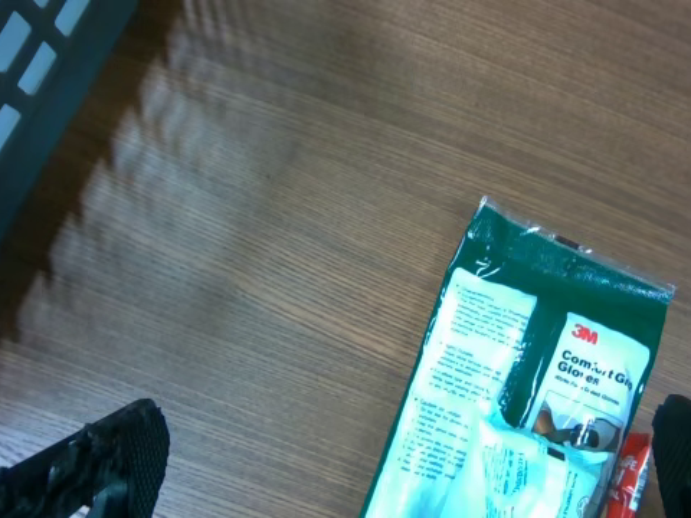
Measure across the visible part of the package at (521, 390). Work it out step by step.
True size ≈ 12.8 cm
Opposite edges: (419, 355), (628, 428)
Size in the image = sqrt((628 - 419)^2 + (428 - 355)^2) = 221 px
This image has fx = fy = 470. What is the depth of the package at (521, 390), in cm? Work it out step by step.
Distance from the camera = focal length * true size / size in the image = 470 * 12.8 / 221 = 27.2 cm
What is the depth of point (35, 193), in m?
0.273
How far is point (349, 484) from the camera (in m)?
0.261
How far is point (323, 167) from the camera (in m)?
0.291
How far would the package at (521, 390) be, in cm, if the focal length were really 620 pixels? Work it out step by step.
Distance from the camera = focal length * true size / size in the image = 620 * 12.8 / 221 = 35.9 cm
